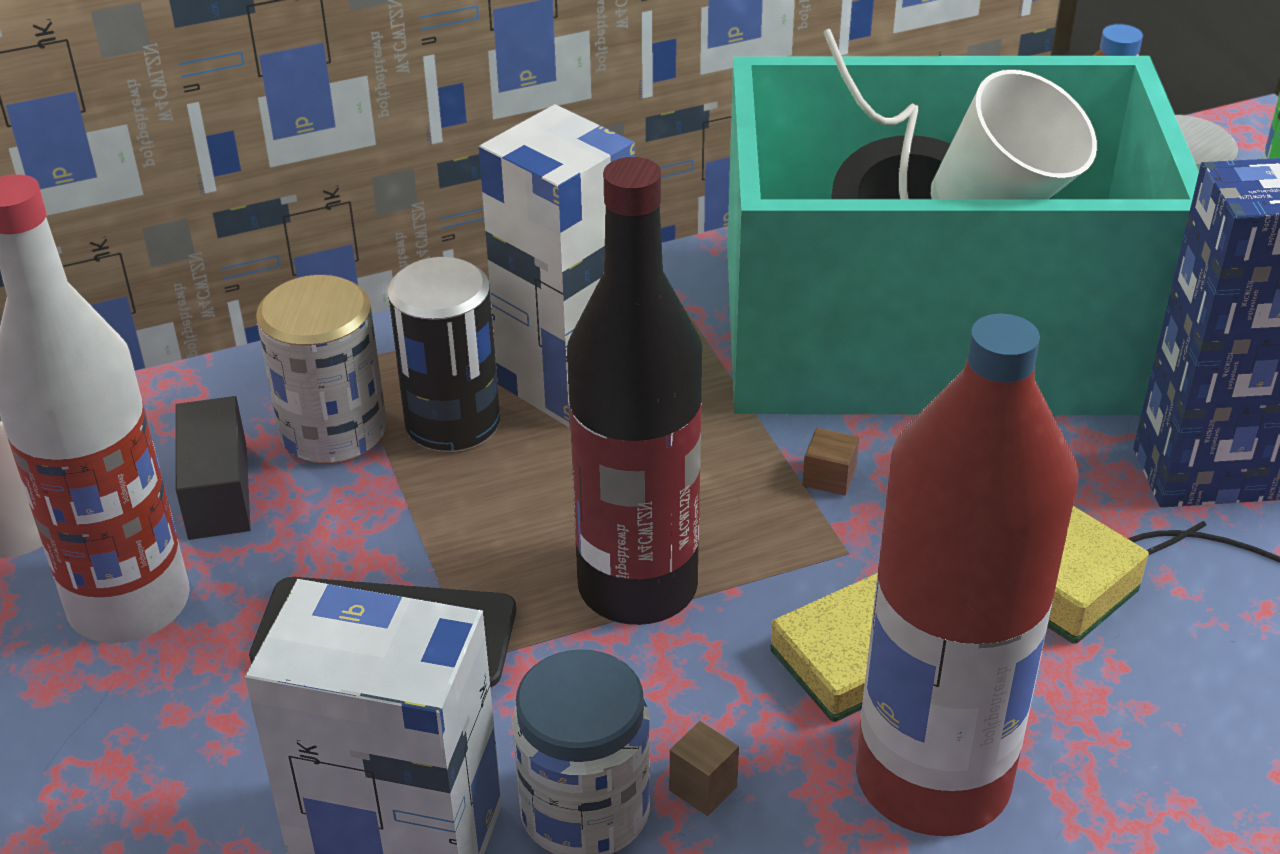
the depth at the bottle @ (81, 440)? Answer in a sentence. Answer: Its depth is about 948 mm.
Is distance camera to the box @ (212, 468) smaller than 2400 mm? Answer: yes
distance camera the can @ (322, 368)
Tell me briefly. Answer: Close to 1114 mm.
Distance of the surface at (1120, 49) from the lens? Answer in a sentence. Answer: The surface at (1120, 49) sits about 1325 mm away.
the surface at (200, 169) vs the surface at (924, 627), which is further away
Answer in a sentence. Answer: The surface at (200, 169) is deeper.
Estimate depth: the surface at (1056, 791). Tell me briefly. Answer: Somewhere near 960 mm.
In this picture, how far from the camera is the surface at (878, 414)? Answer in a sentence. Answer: It's roughly 1206 mm from the lens.
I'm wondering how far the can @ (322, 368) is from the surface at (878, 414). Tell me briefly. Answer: About 384 mm, straight-line.
